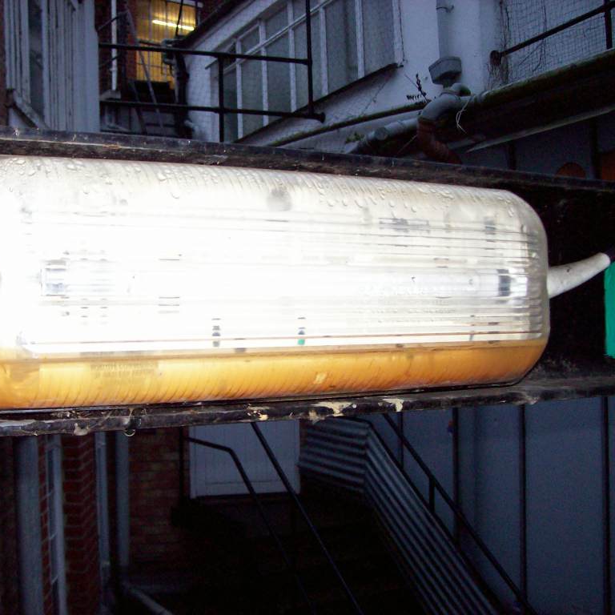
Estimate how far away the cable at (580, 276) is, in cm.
61.5
